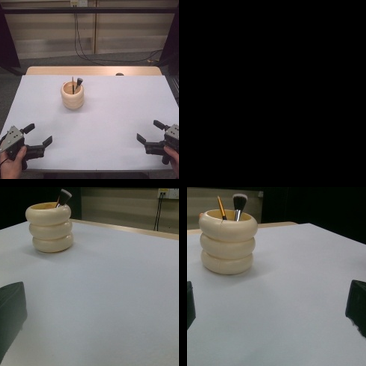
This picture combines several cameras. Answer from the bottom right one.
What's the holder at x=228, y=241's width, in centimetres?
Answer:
Approximately 9.6 centimetres.
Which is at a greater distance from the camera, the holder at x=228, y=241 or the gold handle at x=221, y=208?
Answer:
The gold handle.
